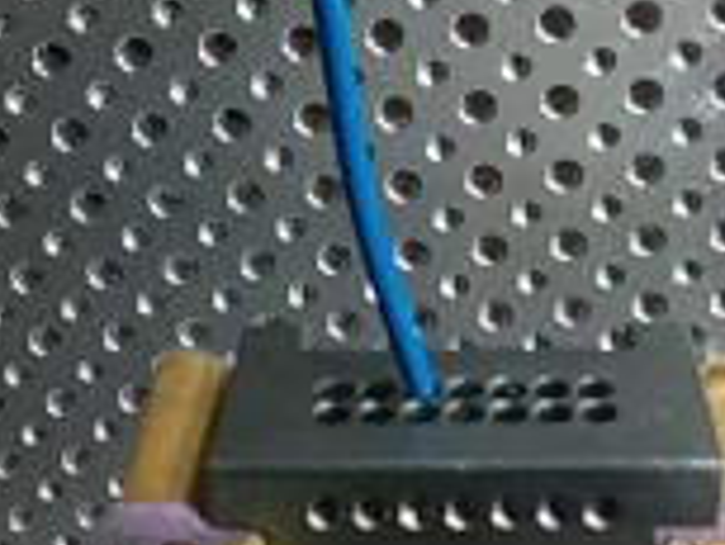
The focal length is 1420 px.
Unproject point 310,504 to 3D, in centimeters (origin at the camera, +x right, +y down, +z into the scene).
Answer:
(-0.4, 1.8, 11.2)

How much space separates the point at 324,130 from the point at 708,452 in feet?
0.810

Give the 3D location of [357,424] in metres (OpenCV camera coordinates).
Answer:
(0.000, 0.012, 0.113)

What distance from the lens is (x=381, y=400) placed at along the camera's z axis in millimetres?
116

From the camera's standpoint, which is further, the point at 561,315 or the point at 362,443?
the point at 561,315

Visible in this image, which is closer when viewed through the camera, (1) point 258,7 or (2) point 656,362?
(2) point 656,362

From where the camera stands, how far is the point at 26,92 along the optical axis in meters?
0.356

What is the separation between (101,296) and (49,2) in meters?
0.081

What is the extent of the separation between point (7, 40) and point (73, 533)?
0.150 m

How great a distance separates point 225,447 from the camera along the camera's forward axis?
113 mm

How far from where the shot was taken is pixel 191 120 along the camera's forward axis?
35.0 cm

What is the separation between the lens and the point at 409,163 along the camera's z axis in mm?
350

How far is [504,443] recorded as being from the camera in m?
0.110

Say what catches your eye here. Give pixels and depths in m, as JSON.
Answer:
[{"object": "black connector", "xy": [452, 476], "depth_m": 0.108}]

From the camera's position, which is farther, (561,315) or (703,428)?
(561,315)

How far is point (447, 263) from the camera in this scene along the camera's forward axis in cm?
36.2

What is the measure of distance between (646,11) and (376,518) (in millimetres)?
242

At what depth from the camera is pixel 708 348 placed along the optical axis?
372mm
